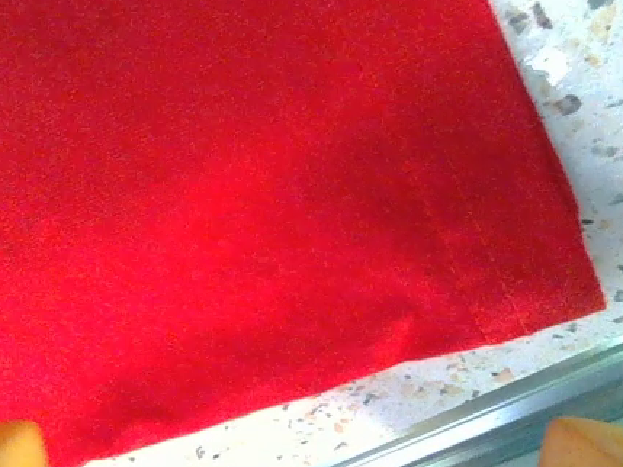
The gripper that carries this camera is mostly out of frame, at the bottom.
Figure out whether the cloth at pixel [183, 160] lies left or right of the hand.
left
What is the depth value of the cloth at pixel [183, 160]?
95 millimeters
tell me up or down in the wrist image to point at the cloth at pixel [183, 160]
up
